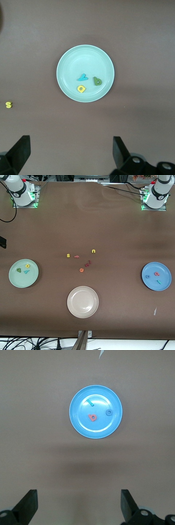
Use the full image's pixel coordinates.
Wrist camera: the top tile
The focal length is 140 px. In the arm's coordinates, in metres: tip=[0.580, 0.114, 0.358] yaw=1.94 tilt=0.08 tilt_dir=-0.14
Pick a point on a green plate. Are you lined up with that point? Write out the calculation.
Green plate: at (85, 58)
Going straight down, the gripper lands at: (82, 86)
Offset right in the image ~ 0.011 m
Offset up in the image ~ 0.100 m
Image right, in the arm's axes = (cos(yaw), sin(yaw)) = (cos(1.94), sin(1.94)) = (-0.361, 0.933)
Image up, in the arm's axes = (-sin(yaw), cos(yaw)) = (-0.933, -0.361)
Move = offset right * image right + offset up * image up = 0.011 * (-0.361, 0.933) + 0.100 * (-0.933, -0.361) = (-0.097, -0.026) m
Goal = tip + move = (0.580, 0.114) + (-0.097, -0.026) = (0.483, 0.088) m
Length of the move = sqrt((-0.097)**2 + (-0.026)**2) = 0.100 m
Lined up (within 0.02 m)? 0.100 >= 0.02, so no
